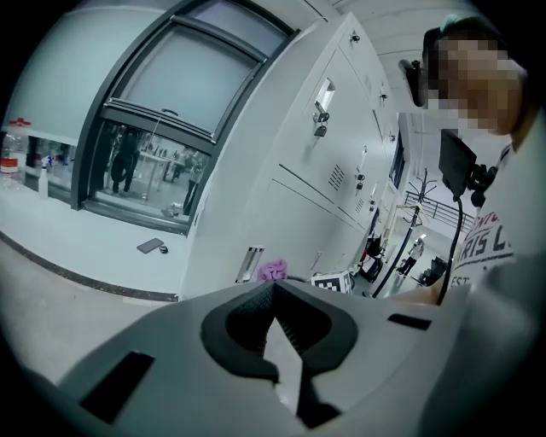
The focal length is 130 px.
- depth check: the spot at pixel (267, 256) vs the spot at pixel (281, 144), which is farther
- the spot at pixel (267, 256)
- Could you estimate how far the point near (321, 129) is from the camera? (Unit: cm)
- 22.1 cm
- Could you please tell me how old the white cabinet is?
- I can't tell from the photo.
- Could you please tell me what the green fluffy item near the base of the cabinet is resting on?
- The fluffy item is purple, not green.
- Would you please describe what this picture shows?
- A fisheye view from a gripper shows its dark jaws in front of a white cabinet, with a window on the left and a person with a blurred face on the right.
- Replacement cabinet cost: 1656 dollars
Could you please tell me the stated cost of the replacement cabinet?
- 1656 dollars
- distance from camera to the spot at pixel (225, 168)? (Unit: cm)
- 41.7 cm
